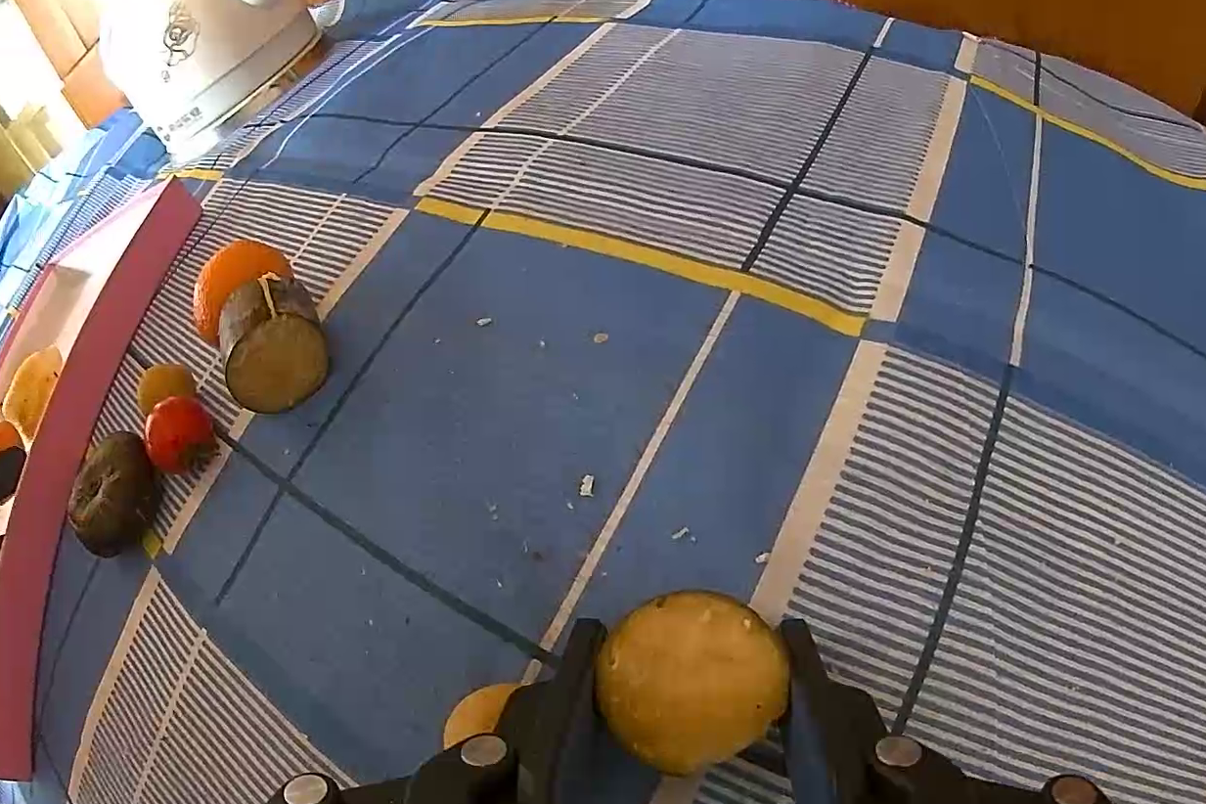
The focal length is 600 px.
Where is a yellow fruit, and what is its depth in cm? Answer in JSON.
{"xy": [692, 680], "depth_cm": 9.7}
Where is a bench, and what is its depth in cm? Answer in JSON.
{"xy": [1094, 381], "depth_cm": 13.6}
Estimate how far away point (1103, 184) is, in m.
0.168
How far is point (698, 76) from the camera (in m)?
0.206
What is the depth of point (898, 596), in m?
0.121
